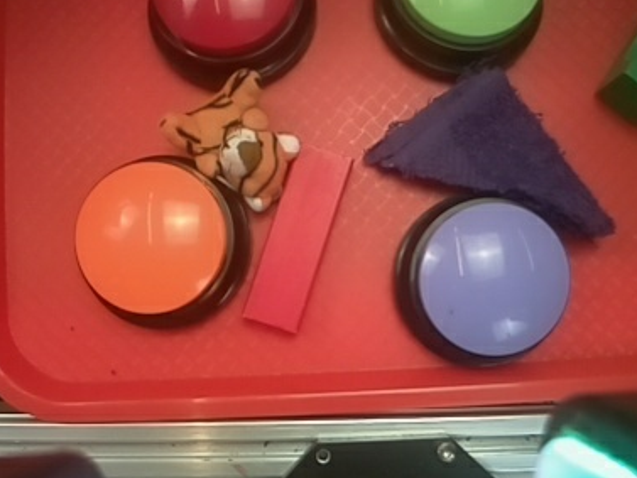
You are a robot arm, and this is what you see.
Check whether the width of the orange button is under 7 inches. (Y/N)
Y
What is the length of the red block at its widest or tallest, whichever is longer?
3.5 inches
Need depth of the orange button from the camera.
9.9 inches
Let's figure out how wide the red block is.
1.0 inches
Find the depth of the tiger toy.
9.9 inches
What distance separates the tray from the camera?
11.0 inches
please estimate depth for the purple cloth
10.7 inches
